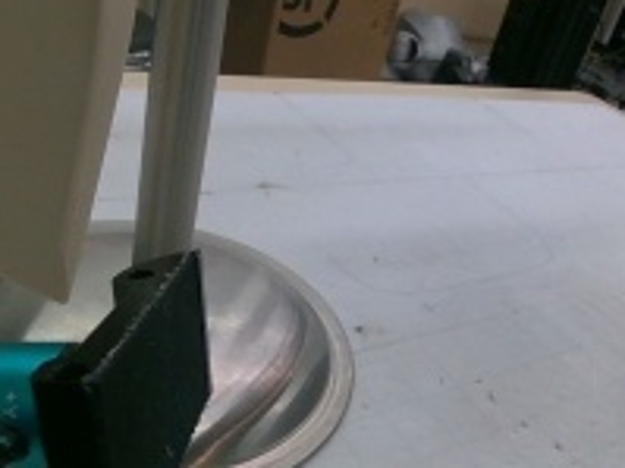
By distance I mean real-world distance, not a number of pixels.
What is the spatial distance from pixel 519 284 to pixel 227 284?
154 mm

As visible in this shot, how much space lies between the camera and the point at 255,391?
235 millimetres

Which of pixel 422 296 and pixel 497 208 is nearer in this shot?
pixel 422 296

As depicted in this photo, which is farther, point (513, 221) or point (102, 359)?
point (513, 221)

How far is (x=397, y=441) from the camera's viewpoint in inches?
9.12

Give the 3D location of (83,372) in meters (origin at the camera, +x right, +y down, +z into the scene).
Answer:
(-0.023, 0.014, 0.070)

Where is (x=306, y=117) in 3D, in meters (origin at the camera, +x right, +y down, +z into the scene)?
(-0.003, -0.078, 0.470)

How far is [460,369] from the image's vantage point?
0.274 m

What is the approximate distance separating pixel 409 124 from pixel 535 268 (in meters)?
0.182

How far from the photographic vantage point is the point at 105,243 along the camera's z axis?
0.291 meters

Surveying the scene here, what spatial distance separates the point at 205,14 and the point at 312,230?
0.562ft

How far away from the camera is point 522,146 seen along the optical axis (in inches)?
20.78

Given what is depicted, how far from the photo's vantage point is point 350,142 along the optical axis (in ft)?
1.476

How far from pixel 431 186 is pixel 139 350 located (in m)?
0.357

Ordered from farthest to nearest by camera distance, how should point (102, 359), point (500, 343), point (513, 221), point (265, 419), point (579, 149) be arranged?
point (579, 149)
point (513, 221)
point (500, 343)
point (265, 419)
point (102, 359)

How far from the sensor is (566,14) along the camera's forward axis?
2.262m

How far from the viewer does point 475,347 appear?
11.39 inches

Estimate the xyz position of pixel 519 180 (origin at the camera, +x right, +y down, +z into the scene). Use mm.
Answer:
(144, -37, 466)

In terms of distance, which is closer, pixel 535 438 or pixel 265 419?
pixel 265 419

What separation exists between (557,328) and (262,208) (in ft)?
0.515

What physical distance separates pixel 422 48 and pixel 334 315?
2326mm

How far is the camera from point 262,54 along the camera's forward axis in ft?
5.844

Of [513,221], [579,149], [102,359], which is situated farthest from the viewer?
[579,149]
